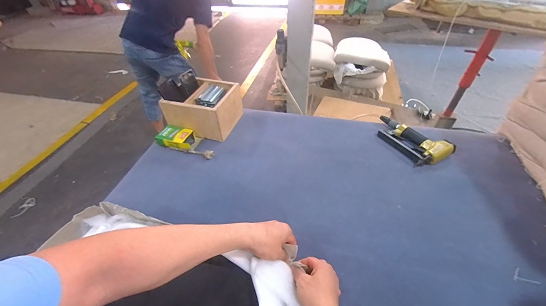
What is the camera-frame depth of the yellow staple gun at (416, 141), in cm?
81.1
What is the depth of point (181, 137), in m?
0.82
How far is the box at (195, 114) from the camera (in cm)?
89.1
